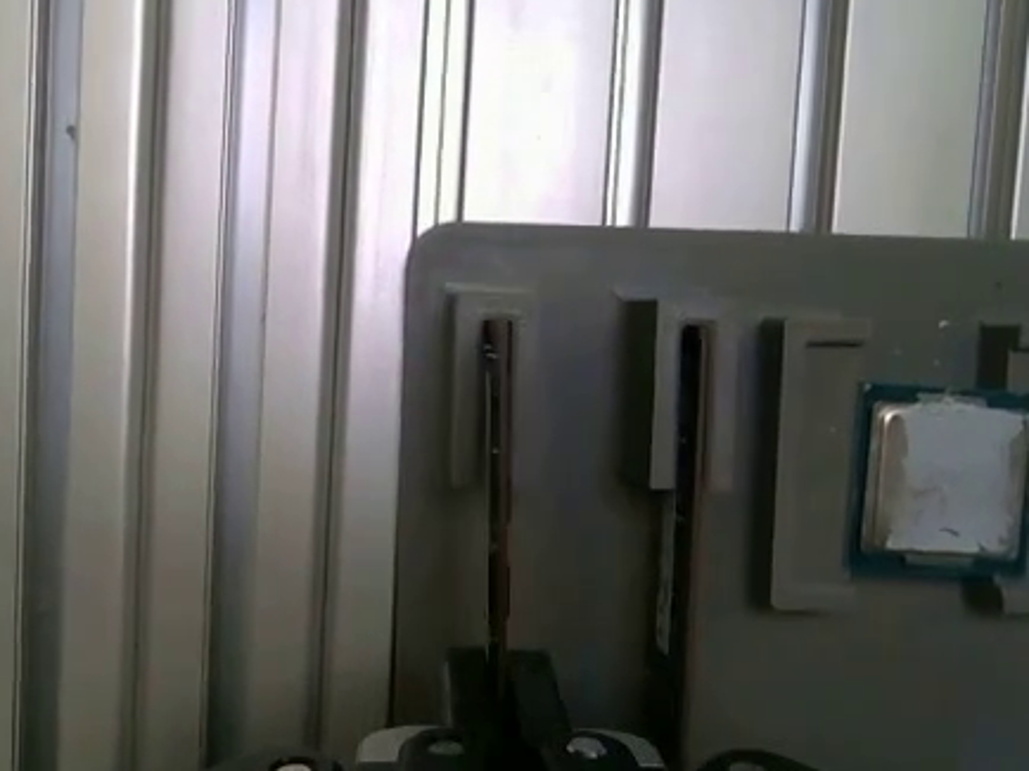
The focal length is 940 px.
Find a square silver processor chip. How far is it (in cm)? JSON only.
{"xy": [944, 470], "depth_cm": 17.8}
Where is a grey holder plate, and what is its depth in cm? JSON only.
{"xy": [999, 703], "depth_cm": 19.4}
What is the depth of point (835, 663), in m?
0.19
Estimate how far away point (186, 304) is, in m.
0.19
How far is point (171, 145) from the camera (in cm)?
19.0
